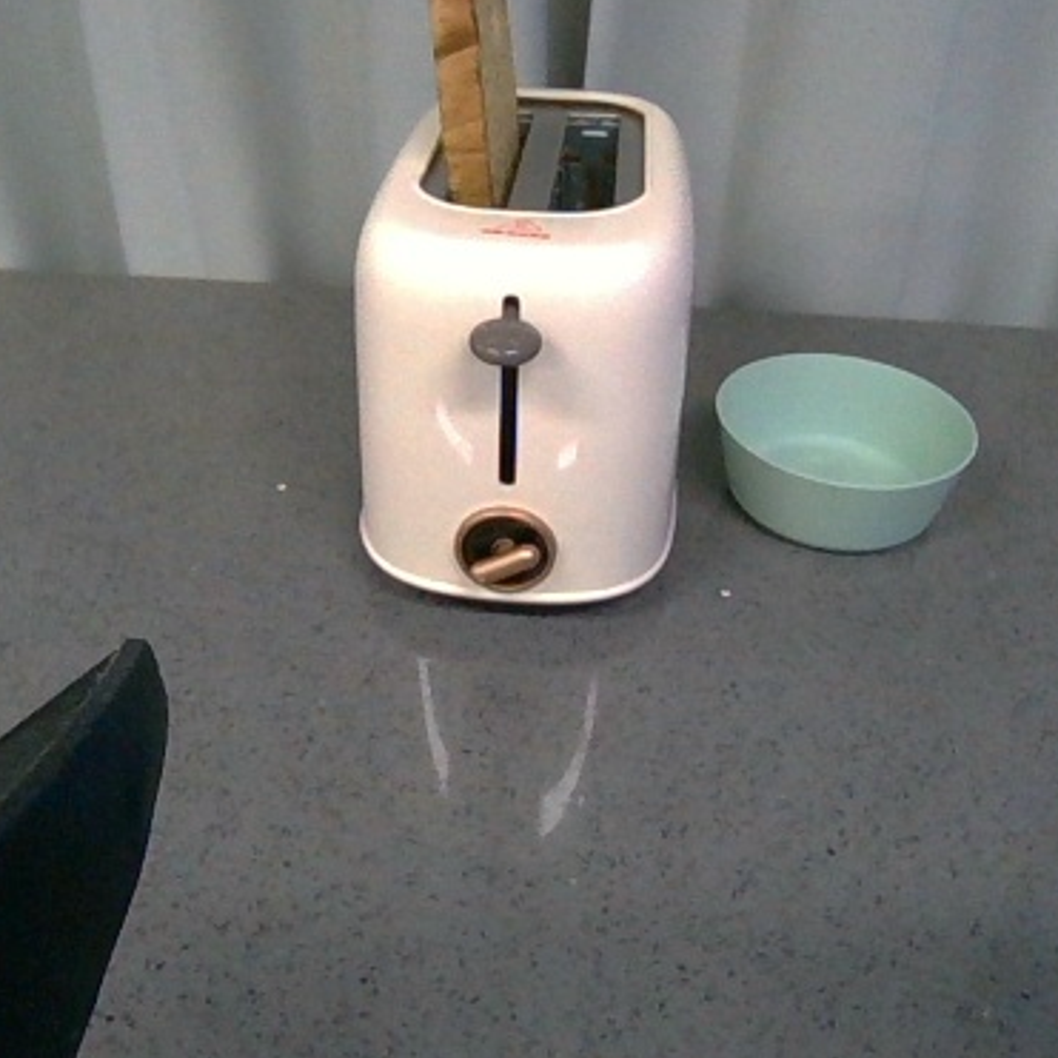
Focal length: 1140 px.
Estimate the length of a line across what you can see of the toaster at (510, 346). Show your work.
Physical span ≈ 12.1 cm
Edge pixels: (357, 346), (685, 346)
Apparent span = 685 − 357 = 328 px
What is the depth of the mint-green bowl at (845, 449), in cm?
53.3
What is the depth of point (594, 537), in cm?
44.2
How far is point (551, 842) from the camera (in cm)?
38.0
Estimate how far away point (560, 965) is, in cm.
34.1
